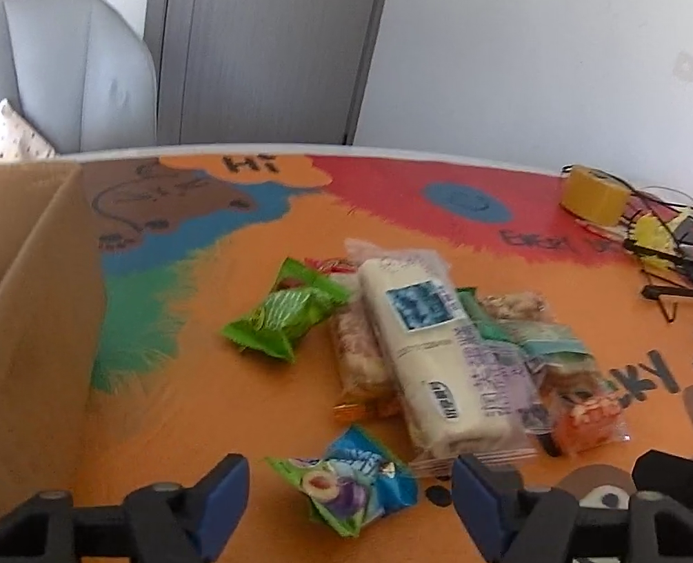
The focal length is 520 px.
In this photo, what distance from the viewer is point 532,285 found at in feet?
1.309

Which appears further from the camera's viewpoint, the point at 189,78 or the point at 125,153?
the point at 189,78

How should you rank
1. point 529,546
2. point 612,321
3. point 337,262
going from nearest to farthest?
point 529,546
point 337,262
point 612,321

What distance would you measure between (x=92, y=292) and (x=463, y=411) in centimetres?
17.1

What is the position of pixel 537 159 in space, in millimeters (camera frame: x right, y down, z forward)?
(460, -305, 1171)

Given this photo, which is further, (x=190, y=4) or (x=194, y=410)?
(x=190, y=4)

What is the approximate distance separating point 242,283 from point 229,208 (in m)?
0.106

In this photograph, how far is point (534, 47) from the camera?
1.139m

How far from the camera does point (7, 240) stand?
205 mm

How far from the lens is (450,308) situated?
0.807 ft

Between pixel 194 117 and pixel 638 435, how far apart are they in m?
1.892

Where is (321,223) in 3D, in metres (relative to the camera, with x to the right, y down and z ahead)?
(-0.020, -0.046, 0.413)

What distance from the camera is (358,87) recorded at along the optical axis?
79.42 inches

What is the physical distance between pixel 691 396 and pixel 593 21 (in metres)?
0.972

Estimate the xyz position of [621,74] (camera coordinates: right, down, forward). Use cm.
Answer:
(56.9, -45.1, 90.7)

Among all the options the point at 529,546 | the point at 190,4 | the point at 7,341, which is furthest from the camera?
the point at 190,4

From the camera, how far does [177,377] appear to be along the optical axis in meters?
0.246

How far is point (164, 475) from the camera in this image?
0.647 feet

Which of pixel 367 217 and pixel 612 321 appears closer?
pixel 612 321

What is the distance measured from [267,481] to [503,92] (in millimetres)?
1292

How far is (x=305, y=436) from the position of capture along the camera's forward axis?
231 millimetres

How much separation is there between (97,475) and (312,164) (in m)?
0.391

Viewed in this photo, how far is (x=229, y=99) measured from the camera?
6.100ft
